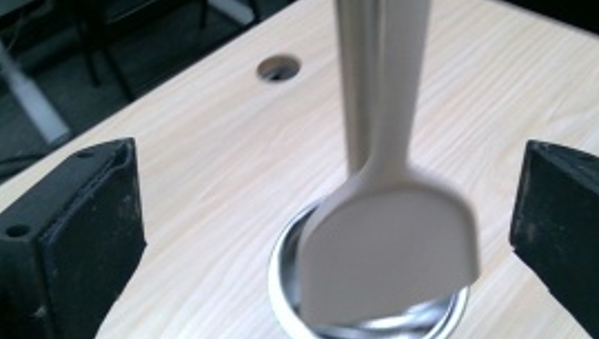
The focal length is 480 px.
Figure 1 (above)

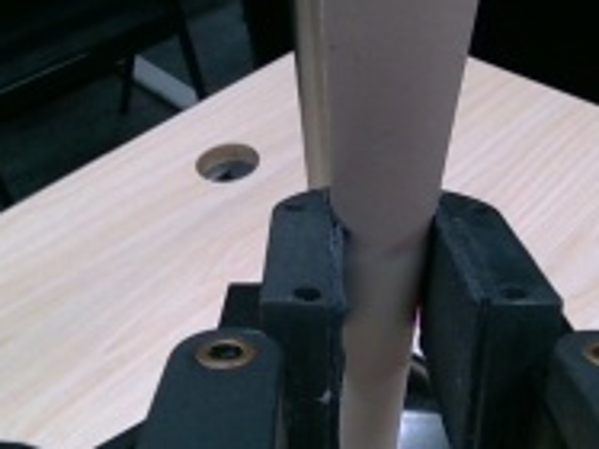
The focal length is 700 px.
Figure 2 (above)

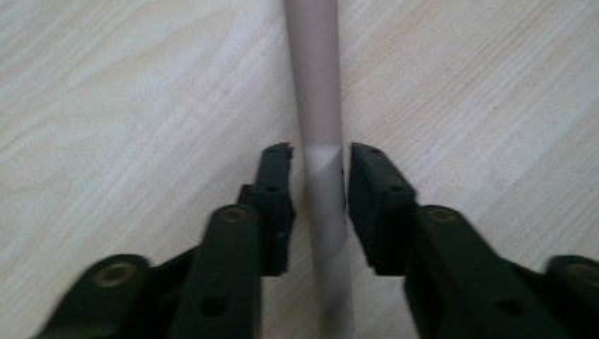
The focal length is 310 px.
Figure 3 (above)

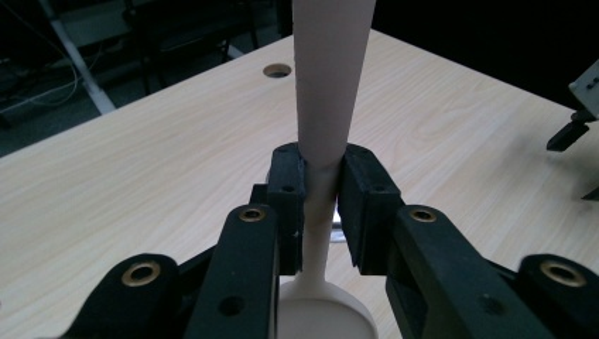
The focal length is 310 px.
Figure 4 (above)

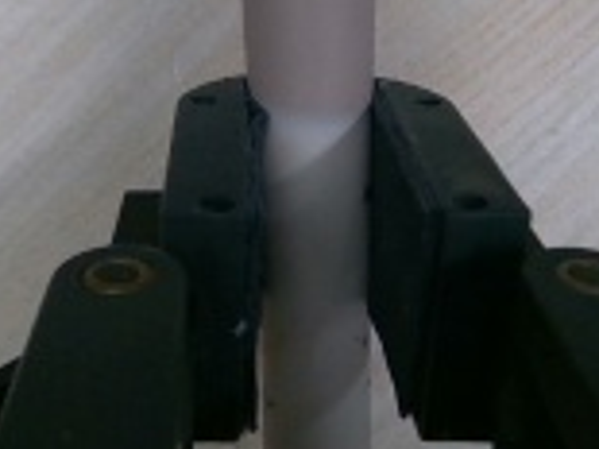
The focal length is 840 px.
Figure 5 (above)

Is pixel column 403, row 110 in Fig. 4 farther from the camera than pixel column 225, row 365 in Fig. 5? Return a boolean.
True
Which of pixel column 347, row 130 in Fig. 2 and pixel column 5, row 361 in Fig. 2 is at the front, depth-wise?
Pixel column 347, row 130 in Fig. 2
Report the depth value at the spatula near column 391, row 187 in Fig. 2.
3.6 in
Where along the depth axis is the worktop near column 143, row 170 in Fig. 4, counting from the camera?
14.9 in
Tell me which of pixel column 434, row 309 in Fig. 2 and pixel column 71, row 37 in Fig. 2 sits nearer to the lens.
Pixel column 434, row 309 in Fig. 2
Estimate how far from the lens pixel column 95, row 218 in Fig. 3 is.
4.9 in
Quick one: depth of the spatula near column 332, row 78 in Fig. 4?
2.9 in
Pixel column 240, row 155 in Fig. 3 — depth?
5.0 in
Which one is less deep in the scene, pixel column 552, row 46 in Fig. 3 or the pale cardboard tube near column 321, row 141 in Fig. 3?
The pale cardboard tube near column 321, row 141 in Fig. 3
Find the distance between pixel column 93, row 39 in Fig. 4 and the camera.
54.8 in
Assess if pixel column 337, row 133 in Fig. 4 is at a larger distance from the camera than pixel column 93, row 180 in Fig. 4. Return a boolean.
False
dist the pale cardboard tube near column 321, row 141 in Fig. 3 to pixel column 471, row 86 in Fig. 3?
3.0 in
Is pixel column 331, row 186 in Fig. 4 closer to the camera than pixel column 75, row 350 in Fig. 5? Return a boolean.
False
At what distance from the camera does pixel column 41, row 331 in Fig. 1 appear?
2.7 in
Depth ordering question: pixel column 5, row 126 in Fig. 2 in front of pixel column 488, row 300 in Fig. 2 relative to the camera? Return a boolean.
False
